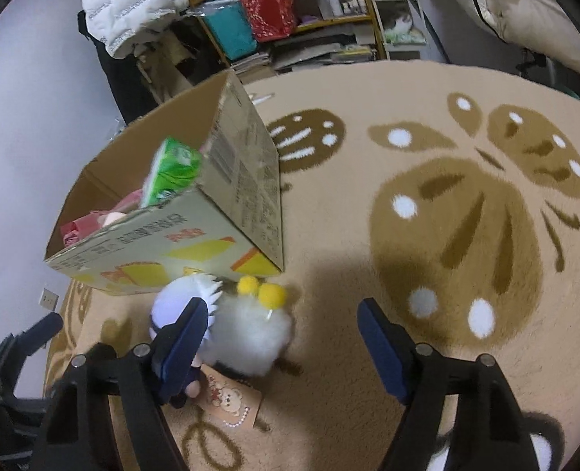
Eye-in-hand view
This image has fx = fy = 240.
[request] Along the viewing direction, how far away is the box at x=190, y=248?
[reply] 14.0 cm
[request] How far does the camera sit from the paper tag at x=229, y=404?
[reply] 13.7 cm
[request] Which is at a greater distance from the camera, the point at x=381, y=298 or the point at x=281, y=181?
[reply] the point at x=281, y=181
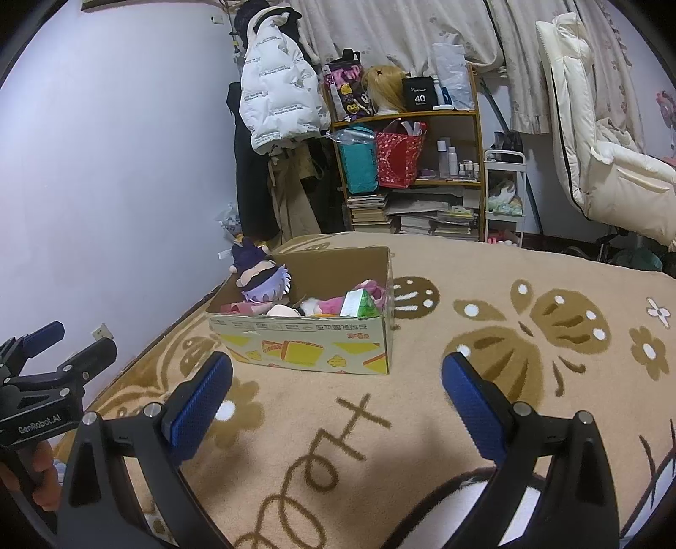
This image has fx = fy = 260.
[request] Along the viewing direction, how far away is the point at x=181, y=232?
[reply] 112.6 cm
[request] How far does the camera sit from the cardboard box at x=304, y=344?
[reply] 31.2 cm
[request] Which is at a greater distance from the camera, the purple-haired plush doll at x=262, y=277 or the green packet at x=359, y=304?
[reply] the purple-haired plush doll
